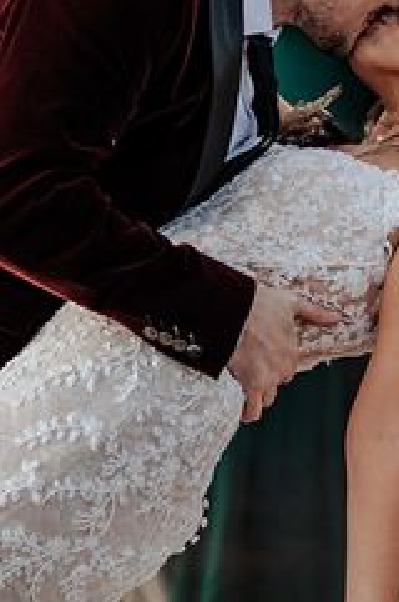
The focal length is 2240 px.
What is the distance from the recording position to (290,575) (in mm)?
5548

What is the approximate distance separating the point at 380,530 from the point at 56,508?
0.49 meters

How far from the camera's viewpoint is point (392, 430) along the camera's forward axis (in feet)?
9.21

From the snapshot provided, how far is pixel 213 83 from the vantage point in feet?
8.39

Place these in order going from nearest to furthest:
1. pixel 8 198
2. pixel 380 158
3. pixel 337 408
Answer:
pixel 8 198, pixel 380 158, pixel 337 408

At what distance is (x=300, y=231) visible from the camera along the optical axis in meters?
2.70

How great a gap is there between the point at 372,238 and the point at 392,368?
0.54 feet

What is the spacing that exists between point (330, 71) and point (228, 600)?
1831 millimetres

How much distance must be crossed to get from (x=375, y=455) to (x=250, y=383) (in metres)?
0.31

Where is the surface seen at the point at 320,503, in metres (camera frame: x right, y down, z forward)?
(0.29, 0.49, 5.51)

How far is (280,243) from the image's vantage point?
106 inches

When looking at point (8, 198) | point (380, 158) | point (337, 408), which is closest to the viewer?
point (8, 198)

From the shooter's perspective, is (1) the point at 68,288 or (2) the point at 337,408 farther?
(2) the point at 337,408

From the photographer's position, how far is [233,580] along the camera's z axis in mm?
5545

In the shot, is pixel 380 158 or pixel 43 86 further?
pixel 380 158

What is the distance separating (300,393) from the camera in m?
5.48

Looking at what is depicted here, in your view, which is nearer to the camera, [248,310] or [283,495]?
[248,310]

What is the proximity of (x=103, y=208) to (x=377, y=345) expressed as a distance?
0.52 meters

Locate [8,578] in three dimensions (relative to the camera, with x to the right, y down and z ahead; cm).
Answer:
(-21, 31, 253)

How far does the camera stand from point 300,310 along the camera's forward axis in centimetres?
265

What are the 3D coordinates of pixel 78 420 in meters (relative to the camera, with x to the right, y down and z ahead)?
(-0.14, 0.13, 2.54)

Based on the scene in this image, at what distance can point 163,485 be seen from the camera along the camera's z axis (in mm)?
2611

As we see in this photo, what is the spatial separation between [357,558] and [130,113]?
704 millimetres
